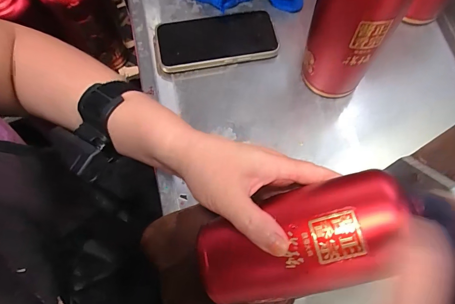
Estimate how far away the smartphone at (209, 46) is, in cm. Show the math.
Edges: (155, 51), (275, 33)
Real size across the view ≈ 16.1 cm
Apparent size = sqrt((275 - 155)^2 + (51 - 33)^2) = 121 px
Focal length ≈ 300 px
Depth = focal length * real size / apparent size = 300 * 16.1 / 121 = 39.9 cm
